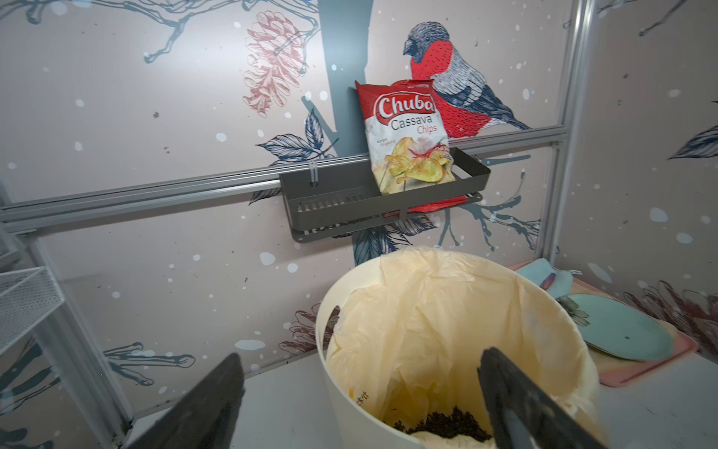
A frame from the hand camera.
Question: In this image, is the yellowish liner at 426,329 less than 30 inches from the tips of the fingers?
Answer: yes

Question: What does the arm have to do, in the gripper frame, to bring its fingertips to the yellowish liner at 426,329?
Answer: right 4.5 inches, down 9.9 inches, forward 9.1 inches

